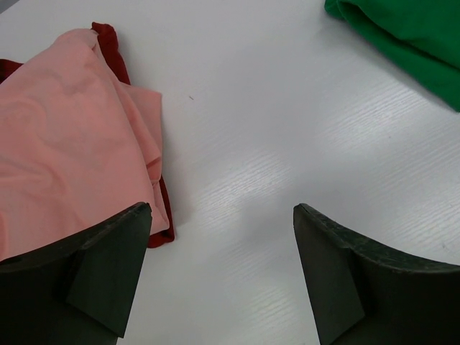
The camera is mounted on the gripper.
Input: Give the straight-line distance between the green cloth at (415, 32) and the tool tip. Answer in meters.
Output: about 0.250 metres
